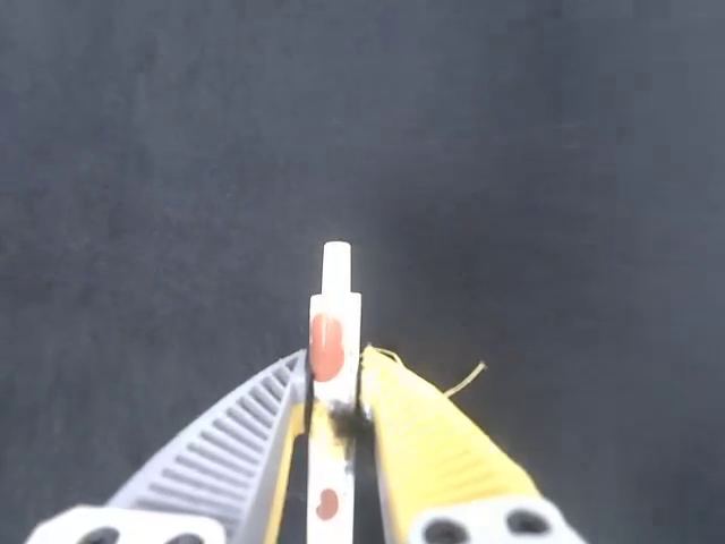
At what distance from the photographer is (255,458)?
97 mm

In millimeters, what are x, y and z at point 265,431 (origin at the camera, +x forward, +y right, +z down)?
(105, -17, 34)

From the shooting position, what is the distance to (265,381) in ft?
0.41

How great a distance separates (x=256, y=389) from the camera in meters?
0.12

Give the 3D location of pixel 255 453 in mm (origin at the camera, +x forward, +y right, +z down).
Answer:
(98, -18, 36)

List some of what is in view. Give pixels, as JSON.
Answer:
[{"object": "pen", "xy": [337, 323]}]

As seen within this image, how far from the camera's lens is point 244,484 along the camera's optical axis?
0.09m

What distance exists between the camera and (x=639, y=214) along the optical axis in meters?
0.23

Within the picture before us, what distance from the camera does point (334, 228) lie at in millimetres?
213

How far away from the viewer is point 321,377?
0.14 m

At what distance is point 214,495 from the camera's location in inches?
3.45
